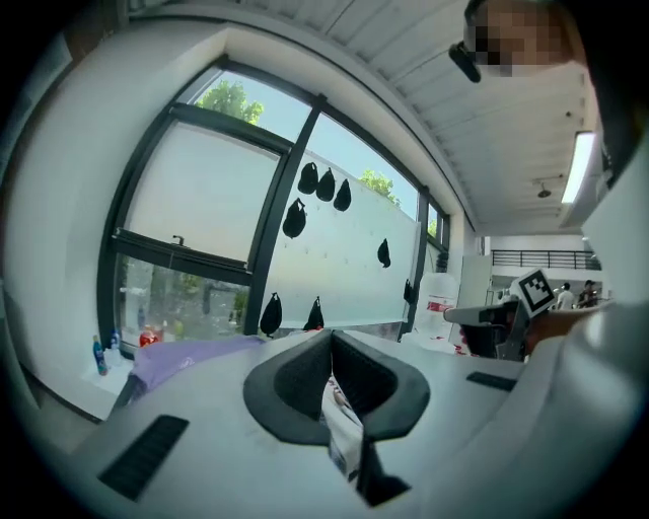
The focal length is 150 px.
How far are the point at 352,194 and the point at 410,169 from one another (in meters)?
1.06

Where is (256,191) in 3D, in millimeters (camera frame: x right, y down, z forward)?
(-435, -391, 816)

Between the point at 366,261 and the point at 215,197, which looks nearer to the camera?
the point at 215,197

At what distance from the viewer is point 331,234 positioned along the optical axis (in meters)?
1.11

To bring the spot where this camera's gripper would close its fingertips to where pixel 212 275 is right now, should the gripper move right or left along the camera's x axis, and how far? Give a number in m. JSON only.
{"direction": "left", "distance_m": 0.615}

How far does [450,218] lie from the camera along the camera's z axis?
2258 millimetres

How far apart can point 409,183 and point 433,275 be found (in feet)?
4.51

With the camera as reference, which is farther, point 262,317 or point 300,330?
point 300,330

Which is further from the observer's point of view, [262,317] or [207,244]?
[262,317]

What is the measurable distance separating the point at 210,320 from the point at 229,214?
62.3 cm

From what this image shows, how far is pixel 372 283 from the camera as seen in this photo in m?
1.36

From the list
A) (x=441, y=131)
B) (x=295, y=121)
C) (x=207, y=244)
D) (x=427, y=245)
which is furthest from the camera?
(x=427, y=245)

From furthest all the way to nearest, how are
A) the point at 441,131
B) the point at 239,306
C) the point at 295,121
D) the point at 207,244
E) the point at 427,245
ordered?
1. the point at 427,245
2. the point at 441,131
3. the point at 295,121
4. the point at 239,306
5. the point at 207,244

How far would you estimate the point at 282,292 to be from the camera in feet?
3.07

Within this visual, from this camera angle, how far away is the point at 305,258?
1.02 meters

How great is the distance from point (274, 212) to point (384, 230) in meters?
1.05

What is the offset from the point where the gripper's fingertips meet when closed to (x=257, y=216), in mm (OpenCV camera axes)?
(-429, -290, 717)

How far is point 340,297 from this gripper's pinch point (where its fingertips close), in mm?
1100

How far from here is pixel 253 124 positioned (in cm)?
74.7

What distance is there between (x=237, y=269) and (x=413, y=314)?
1.83 meters

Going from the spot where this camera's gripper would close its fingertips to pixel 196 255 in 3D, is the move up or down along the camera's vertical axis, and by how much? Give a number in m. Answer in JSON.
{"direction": "up", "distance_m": 0.059}

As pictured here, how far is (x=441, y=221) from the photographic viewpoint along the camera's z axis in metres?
2.33

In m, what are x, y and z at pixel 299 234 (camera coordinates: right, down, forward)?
(-0.195, -0.147, 0.984)

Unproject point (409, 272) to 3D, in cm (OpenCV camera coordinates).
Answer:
(94.4, 18.1, 169.6)

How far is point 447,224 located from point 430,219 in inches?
22.40

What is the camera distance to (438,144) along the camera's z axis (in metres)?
1.32

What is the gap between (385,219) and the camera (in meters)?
1.44
